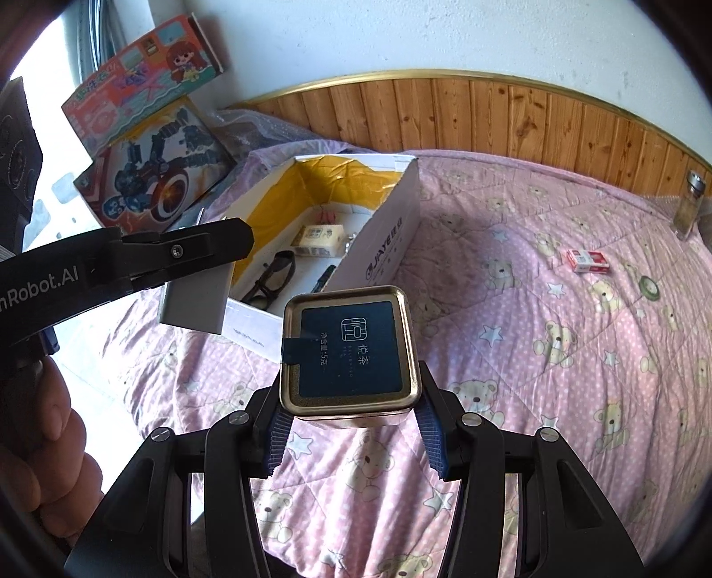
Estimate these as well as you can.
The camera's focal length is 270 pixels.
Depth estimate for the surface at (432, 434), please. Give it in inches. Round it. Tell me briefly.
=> The distance between the lens and the surface at (432, 434) is 3 inches.
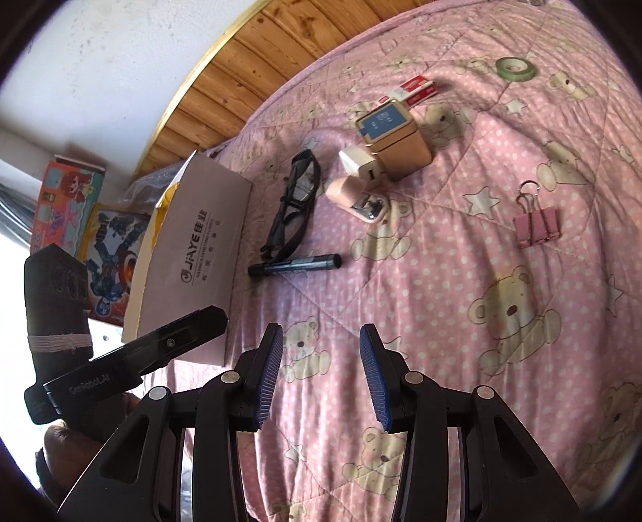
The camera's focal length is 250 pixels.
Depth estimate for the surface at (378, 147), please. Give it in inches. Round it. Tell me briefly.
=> The distance between the lens and the surface at (378, 147) is 7 inches.
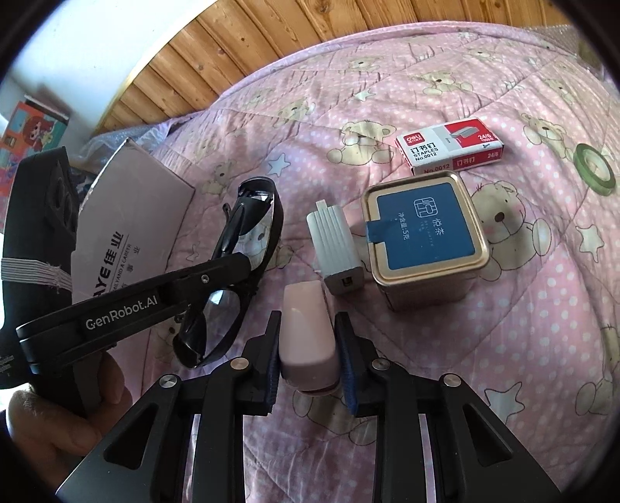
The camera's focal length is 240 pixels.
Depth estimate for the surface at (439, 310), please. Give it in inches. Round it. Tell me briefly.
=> The distance between the lens and the surface at (439, 310) is 4 inches.
